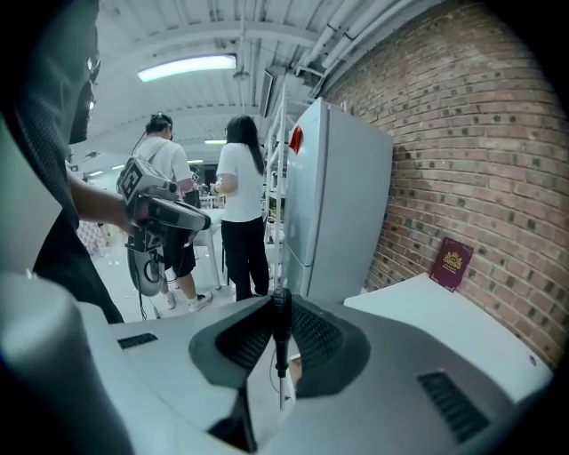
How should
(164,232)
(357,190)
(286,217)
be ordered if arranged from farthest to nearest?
(286,217), (357,190), (164,232)

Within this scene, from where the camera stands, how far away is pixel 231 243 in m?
0.899

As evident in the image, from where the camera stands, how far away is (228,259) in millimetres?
945

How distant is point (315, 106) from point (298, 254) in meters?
0.809

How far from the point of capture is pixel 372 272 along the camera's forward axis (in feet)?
2.988

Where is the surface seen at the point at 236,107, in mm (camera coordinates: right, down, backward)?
(-992, -2517, -2150)

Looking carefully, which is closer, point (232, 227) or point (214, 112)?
point (232, 227)

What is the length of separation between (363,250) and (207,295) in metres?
1.410

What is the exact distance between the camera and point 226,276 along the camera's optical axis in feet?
5.033

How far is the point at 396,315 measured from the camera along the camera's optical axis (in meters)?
0.313

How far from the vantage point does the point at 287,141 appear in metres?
1.025

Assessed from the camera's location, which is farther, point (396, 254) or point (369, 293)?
point (396, 254)

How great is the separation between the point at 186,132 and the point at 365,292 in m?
5.165

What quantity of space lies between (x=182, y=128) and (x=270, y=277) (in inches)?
172.31

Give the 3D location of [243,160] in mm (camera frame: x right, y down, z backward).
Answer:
(-244, -412, -739)

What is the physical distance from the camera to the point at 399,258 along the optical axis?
692 millimetres

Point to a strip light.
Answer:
[187, 67]

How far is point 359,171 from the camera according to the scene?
2.043ft
